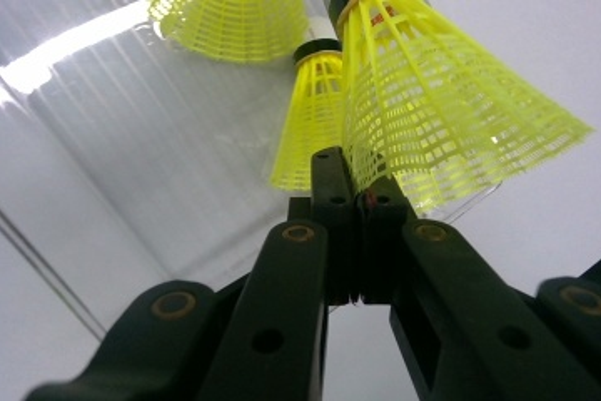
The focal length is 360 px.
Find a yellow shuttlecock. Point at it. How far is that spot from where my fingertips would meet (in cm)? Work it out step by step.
Where the fingertips would meet: pixel (341, 185), depth: about 10.8 cm
Yellow shuttlecock: pixel (241, 30), depth: about 17.9 cm
Ahead = object depth - fingertip depth = 17.9 - 10.8 = 7.1 cm
Right of the fingertips: about -4.7 cm
Down from the fingertips: about -8.0 cm
Distance = sqrt(ahead^2 + right^2 + down^2) = sqrt(7.1^2 + (-4.7)^2 + (-8.0)^2) = 11.7 cm
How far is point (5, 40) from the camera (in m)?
0.163
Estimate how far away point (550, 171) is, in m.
0.243
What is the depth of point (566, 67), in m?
0.236
